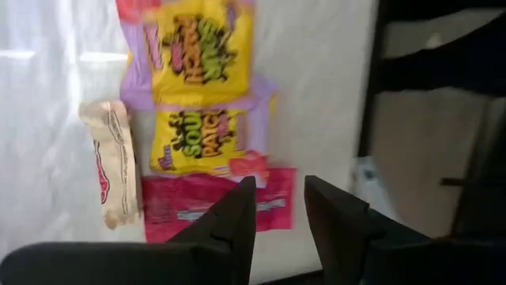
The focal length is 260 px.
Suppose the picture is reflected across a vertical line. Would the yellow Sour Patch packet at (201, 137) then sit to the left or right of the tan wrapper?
left
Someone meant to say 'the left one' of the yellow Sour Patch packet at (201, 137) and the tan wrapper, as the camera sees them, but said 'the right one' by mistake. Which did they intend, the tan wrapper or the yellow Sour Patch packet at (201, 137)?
the tan wrapper
